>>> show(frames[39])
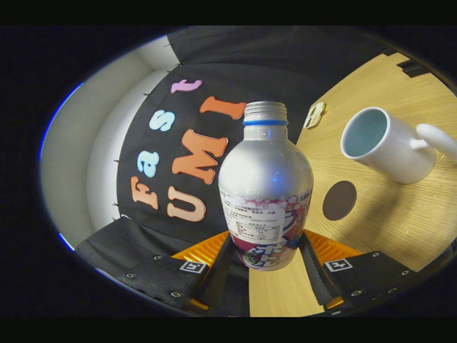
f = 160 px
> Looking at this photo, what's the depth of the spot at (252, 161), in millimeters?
84 mm
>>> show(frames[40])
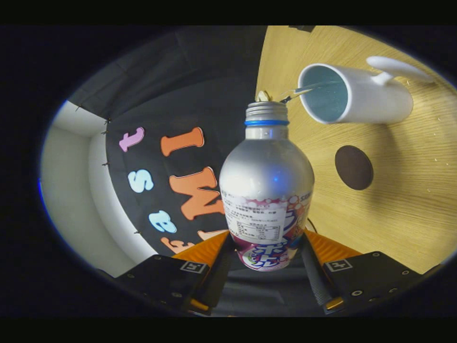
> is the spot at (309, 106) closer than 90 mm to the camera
no
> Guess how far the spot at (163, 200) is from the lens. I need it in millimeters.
749 mm
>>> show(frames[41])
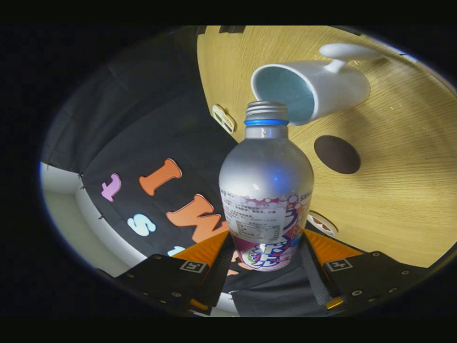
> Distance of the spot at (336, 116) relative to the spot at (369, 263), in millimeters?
185 mm
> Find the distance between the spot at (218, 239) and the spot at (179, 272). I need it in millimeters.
58 mm
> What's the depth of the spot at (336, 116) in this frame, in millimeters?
149 mm
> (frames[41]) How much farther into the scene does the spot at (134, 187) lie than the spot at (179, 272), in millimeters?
599 mm
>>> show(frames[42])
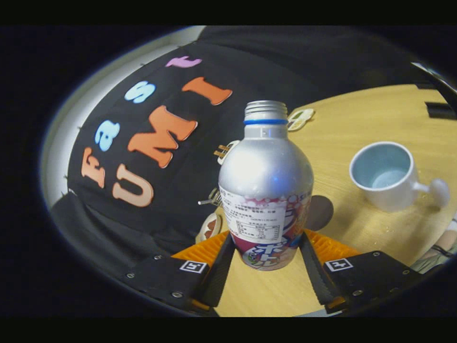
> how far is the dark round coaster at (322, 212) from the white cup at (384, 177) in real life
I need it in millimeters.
120 mm
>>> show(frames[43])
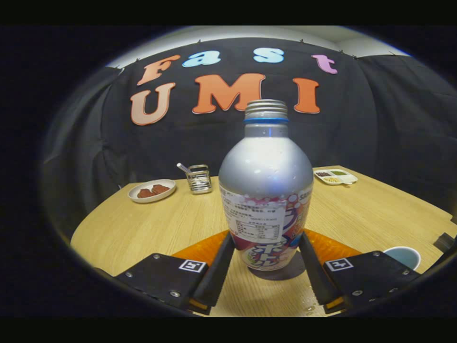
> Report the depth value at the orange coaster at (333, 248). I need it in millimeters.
81 mm
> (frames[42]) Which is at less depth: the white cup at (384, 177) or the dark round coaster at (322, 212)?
the white cup
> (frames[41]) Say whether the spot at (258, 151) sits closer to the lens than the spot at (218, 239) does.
yes
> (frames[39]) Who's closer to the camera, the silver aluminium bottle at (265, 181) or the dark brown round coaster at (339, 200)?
the silver aluminium bottle
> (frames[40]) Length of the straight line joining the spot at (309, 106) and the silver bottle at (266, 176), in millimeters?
90 mm
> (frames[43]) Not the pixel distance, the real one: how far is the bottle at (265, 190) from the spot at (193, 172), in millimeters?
430 mm
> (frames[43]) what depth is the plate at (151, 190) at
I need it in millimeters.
560 mm
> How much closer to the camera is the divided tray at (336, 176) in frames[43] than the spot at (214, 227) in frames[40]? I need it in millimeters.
294 mm
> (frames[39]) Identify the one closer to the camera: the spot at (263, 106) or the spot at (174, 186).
the spot at (263, 106)
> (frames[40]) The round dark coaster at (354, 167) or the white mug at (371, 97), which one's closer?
the white mug
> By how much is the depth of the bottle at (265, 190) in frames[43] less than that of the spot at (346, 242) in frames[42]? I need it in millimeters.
63 mm
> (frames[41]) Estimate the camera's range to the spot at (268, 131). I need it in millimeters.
87 mm
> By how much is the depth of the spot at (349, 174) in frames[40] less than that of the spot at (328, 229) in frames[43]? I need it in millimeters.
75 mm
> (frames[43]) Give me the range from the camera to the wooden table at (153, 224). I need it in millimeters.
360 mm
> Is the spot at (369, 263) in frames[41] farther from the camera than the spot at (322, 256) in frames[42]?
no
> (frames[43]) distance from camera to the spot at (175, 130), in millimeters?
665 mm
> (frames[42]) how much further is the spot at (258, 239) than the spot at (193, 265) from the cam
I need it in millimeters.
20 mm
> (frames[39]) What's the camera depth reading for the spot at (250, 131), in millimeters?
93 mm
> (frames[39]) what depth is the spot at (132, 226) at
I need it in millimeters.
860 mm
